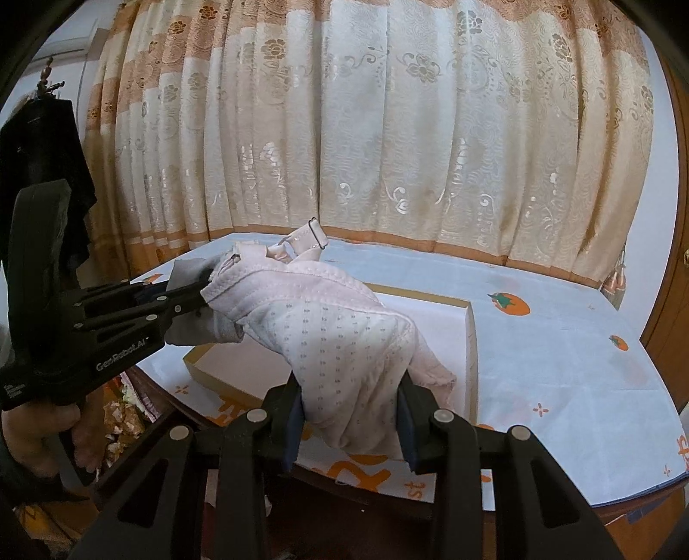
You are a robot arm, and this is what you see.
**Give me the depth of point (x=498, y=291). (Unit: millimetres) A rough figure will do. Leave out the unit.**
463

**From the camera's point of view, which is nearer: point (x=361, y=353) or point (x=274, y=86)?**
point (x=361, y=353)

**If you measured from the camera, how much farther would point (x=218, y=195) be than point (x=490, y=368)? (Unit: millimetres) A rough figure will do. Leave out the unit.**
493

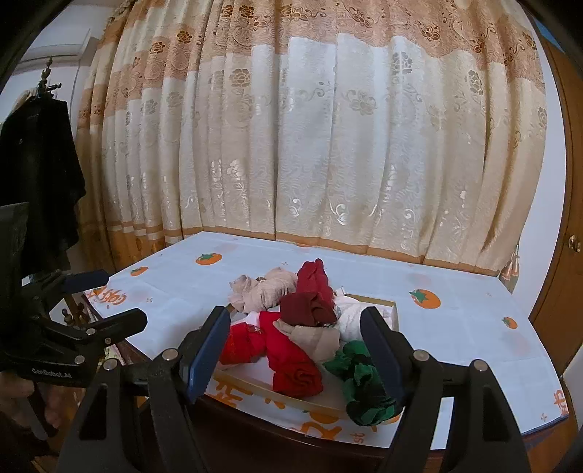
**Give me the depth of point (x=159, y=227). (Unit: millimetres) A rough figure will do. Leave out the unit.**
919

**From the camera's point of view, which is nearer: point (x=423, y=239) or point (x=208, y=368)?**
point (x=208, y=368)

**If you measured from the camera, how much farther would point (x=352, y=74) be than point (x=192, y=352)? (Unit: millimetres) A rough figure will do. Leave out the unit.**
397

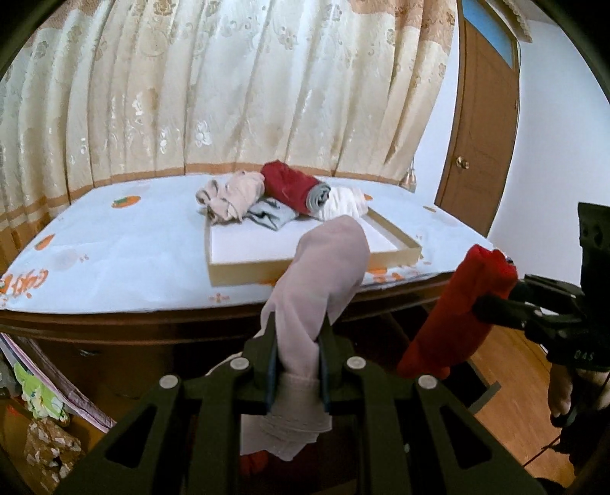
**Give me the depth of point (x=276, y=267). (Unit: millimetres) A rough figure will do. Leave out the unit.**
254

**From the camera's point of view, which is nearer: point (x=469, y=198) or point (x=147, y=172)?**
point (x=147, y=172)

